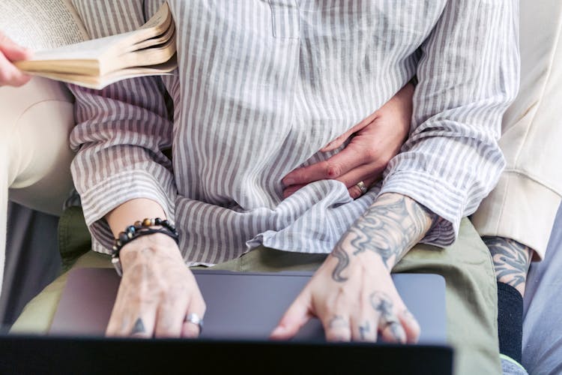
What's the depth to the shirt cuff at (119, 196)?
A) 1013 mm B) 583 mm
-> A) 1013 mm
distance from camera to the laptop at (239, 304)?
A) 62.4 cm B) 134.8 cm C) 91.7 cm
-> C) 91.7 cm
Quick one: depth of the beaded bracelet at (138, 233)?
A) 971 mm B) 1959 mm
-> A) 971 mm
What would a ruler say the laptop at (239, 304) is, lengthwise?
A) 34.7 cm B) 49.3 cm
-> A) 34.7 cm
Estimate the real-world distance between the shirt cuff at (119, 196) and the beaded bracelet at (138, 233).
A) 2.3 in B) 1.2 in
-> A) 2.3 in
